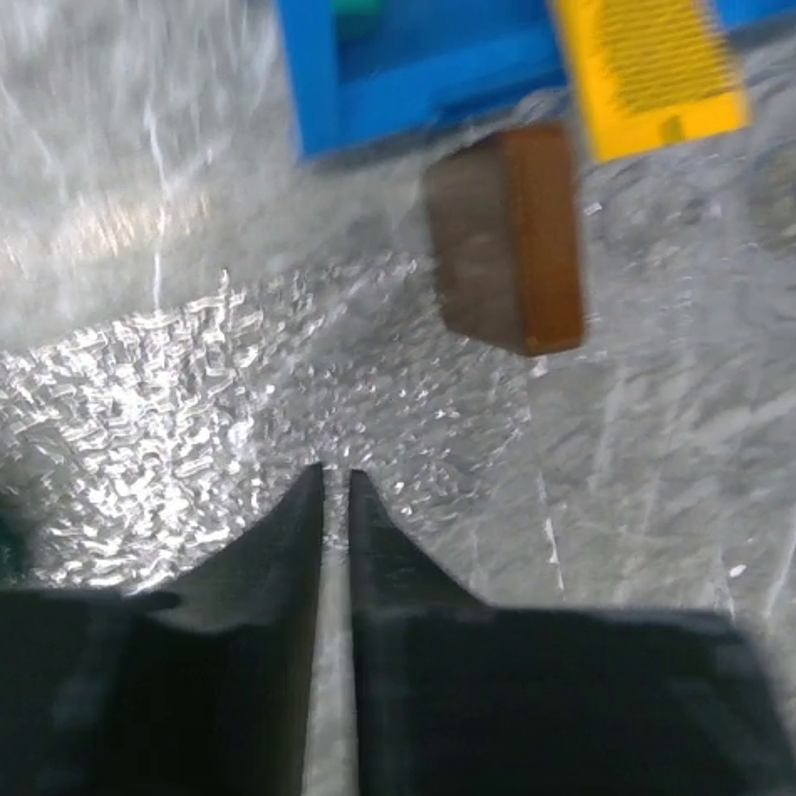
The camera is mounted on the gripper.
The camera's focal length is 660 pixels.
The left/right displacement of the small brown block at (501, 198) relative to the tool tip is 0.041 meters right.
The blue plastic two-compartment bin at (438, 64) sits 0.180 meters from the camera.
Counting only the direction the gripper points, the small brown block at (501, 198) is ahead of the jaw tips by 0.070 meters.
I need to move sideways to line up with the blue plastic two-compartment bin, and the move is 0.025 meters right.
